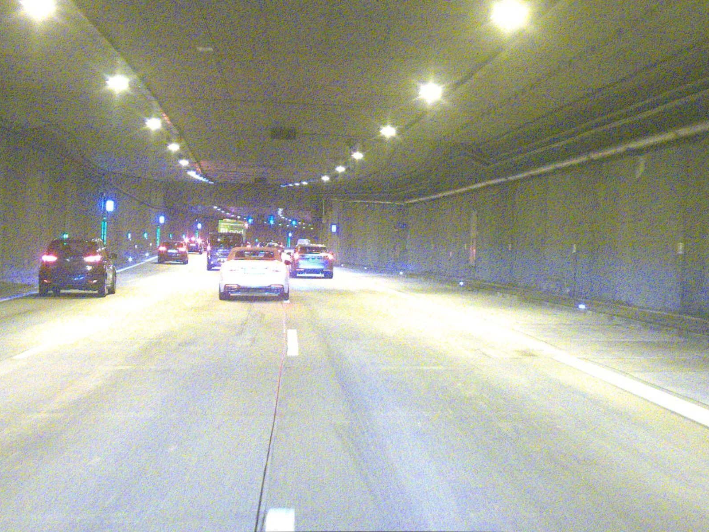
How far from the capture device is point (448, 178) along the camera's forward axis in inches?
2603

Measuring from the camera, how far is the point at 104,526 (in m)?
8.16

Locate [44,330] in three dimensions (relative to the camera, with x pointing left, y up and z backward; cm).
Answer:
(515, -106, -2524)

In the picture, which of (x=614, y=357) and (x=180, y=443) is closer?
(x=180, y=443)

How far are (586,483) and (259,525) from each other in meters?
2.44

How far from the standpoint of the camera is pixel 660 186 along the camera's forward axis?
1250 inches

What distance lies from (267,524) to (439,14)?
15789 millimetres

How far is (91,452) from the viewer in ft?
36.0

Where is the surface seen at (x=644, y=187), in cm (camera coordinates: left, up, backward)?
(-634, 171, -3307)

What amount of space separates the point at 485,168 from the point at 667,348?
3715cm

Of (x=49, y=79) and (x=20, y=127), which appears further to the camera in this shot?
(x=20, y=127)

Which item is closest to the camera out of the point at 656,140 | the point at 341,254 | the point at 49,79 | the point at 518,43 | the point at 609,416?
the point at 609,416

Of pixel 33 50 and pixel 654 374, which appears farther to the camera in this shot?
pixel 33 50

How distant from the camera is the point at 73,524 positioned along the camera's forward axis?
8.15 metres

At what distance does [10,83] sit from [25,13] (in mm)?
12497

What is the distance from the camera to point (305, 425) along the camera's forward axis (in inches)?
487

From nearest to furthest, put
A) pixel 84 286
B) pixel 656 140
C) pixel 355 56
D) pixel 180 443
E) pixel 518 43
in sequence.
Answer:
1. pixel 180 443
2. pixel 518 43
3. pixel 355 56
4. pixel 656 140
5. pixel 84 286

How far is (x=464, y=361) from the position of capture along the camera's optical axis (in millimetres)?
19273

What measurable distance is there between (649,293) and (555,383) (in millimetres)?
16518

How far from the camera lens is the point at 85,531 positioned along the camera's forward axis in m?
7.93

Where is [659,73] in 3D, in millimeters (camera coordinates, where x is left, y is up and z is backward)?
(-5680, 3563, -28244)

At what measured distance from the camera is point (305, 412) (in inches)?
533

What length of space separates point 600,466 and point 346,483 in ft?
6.32
